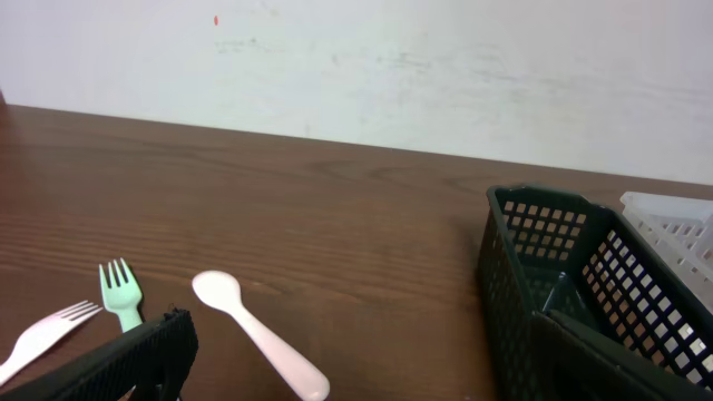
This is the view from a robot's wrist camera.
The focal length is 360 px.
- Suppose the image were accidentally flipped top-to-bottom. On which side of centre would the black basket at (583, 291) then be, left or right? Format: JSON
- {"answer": "right"}
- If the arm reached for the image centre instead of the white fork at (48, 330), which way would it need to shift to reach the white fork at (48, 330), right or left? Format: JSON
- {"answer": "left"}
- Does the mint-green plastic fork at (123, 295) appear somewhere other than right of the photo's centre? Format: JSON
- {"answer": "yes"}
